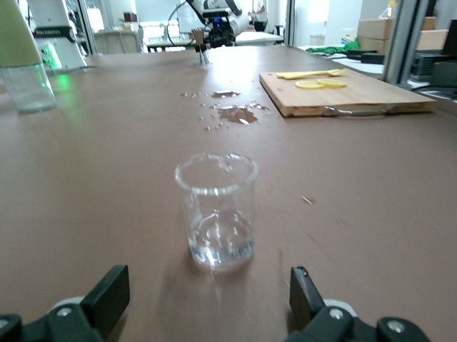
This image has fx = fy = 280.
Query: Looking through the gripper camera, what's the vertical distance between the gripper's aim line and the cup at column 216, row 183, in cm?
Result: up 3.7 cm
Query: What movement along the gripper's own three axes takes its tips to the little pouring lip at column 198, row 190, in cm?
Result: left 1.6 cm; up 3.4 cm; forward 8.5 cm
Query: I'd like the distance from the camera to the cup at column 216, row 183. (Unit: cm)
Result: about 26.6 cm
